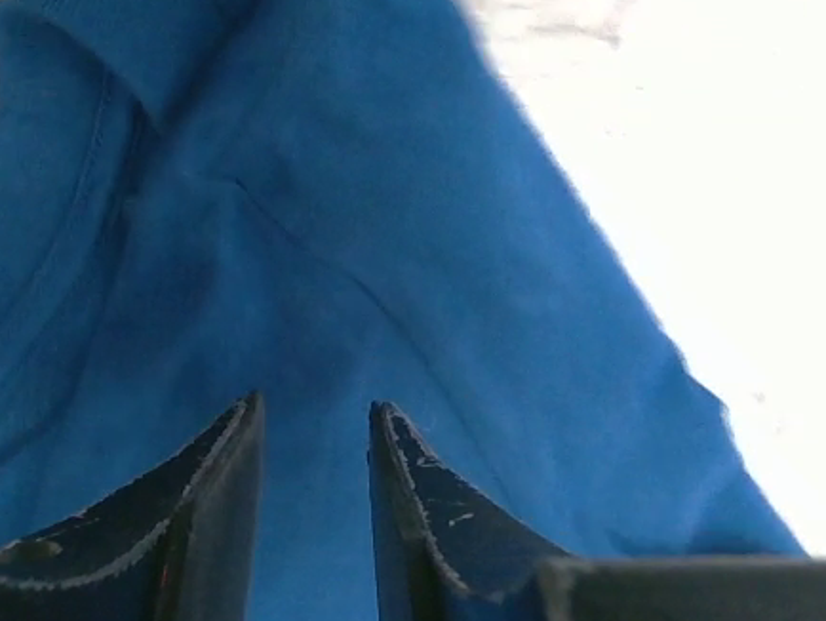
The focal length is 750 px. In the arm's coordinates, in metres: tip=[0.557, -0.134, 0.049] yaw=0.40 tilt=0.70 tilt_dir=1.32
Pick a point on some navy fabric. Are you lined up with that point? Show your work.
Navy fabric: at (259, 170)
Spot straight below the gripper: (276, 377)
Error right in the image: about -0.004 m
Error up in the image: about 0.046 m
Image right, in the arm's axes = (cos(yaw), sin(yaw)) = (cos(0.40), sin(0.40)) = (0.921, 0.389)
Image up, in the arm's axes = (-sin(yaw), cos(yaw)) = (-0.389, 0.921)
Move = error right * image right + error up * image up = -0.004 * (0.921, 0.389) + 0.046 * (-0.389, 0.921) = (-0.022, 0.041) m
Target = tip + move = (0.557, -0.134) + (-0.022, 0.041) = (0.535, -0.093) m
Distance to move = sqrt((-0.022)^2 + 0.041^2) = 0.047 m
Lined up (within 0.02 m)? 0.047 >= 0.02, so no
